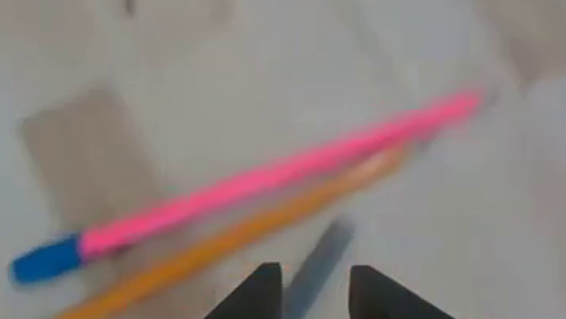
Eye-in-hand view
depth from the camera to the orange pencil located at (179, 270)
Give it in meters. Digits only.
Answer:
0.17
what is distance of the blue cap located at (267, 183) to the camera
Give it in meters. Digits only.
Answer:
0.18
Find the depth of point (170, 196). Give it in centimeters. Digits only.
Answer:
18
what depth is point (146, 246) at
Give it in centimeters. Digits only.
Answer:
18
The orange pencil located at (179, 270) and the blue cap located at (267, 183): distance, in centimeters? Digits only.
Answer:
4
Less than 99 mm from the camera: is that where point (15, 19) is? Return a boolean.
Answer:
False
